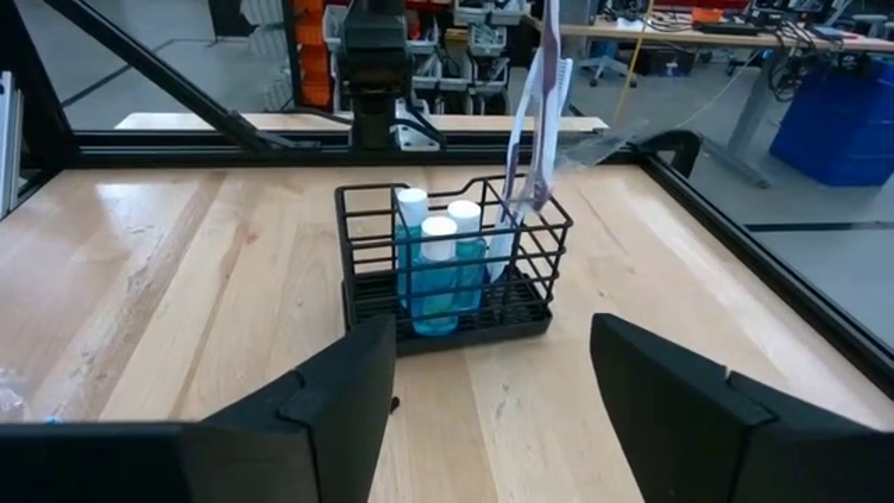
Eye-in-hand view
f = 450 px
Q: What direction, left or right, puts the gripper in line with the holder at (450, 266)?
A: left
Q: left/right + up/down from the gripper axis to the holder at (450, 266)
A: 1.0 cm left, 5.3 cm down
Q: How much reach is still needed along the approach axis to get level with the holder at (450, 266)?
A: about 17.1 cm
